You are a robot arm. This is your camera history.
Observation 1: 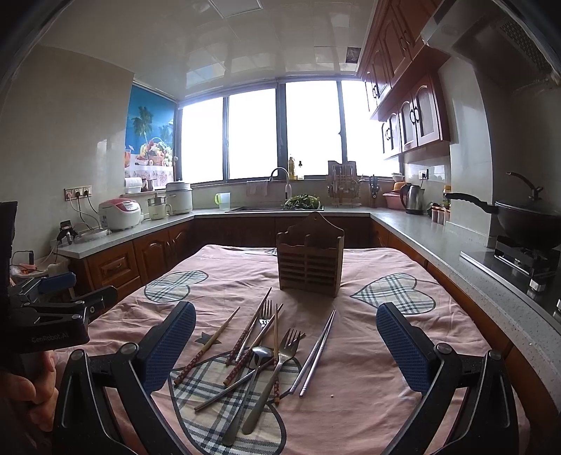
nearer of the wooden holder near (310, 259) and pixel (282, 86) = wooden holder near (310, 259)
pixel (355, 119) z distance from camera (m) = 2.02
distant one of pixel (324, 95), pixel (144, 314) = pixel (324, 95)
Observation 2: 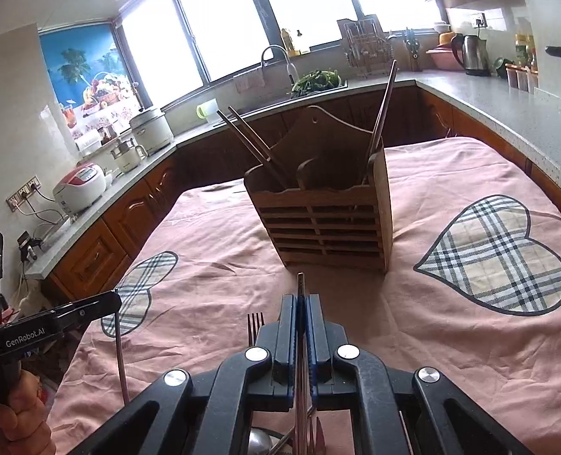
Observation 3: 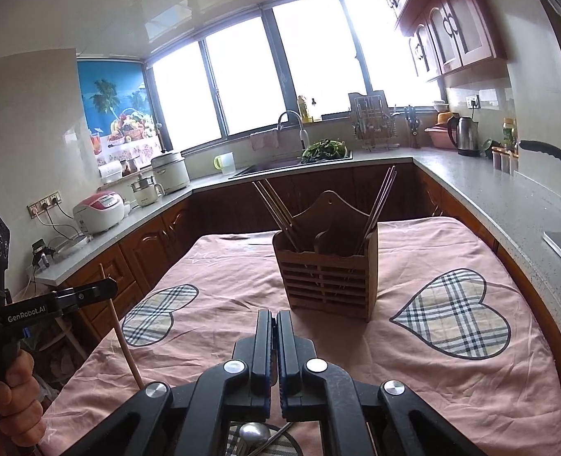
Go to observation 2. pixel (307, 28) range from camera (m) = 1.54
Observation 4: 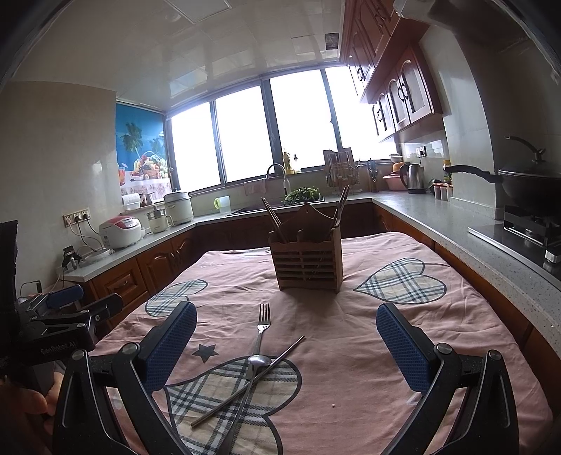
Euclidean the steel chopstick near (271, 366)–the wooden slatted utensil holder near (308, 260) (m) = 0.24
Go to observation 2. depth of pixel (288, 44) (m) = 1.51
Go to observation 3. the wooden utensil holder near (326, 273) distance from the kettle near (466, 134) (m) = 1.37
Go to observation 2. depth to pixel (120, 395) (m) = 0.25
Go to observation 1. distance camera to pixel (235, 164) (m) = 2.37
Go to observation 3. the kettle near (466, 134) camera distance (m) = 1.08
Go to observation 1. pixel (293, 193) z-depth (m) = 2.09
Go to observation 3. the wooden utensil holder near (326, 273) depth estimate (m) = 0.36
